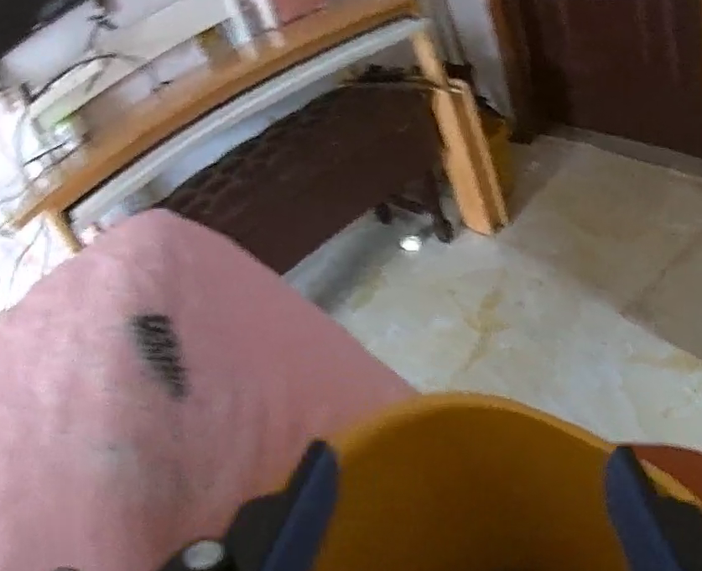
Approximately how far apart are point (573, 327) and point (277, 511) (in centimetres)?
114.3

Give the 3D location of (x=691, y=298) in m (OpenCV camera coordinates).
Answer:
(0.781, 0.018, 1.010)

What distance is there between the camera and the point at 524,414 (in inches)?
9.49

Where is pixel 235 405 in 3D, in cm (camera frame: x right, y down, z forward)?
(-6.9, 6.7, 28.9)

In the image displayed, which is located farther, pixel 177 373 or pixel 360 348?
pixel 360 348

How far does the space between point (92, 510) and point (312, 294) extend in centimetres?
145.5

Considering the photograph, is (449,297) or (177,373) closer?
(177,373)

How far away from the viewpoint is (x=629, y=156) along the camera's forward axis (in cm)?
156.0

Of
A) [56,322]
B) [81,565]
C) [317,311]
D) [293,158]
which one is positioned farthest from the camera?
[293,158]

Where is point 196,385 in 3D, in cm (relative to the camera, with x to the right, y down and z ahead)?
(-8.4, 5.0, 26.4)

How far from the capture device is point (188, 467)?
0.728ft

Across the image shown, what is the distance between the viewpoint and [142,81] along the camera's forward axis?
4.856ft

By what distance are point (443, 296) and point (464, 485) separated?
3.601ft

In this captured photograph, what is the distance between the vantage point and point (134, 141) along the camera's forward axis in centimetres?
96.3

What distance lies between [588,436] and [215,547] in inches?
7.72

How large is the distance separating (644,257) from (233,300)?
1.174 meters

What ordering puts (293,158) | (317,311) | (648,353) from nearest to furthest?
(317,311) → (648,353) → (293,158)

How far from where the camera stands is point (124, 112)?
141.7cm

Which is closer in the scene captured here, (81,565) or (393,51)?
(81,565)

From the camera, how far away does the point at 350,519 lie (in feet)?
0.899

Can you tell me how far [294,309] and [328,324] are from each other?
3.9 cm

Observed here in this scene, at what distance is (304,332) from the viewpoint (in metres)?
0.402

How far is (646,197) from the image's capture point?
1359 millimetres
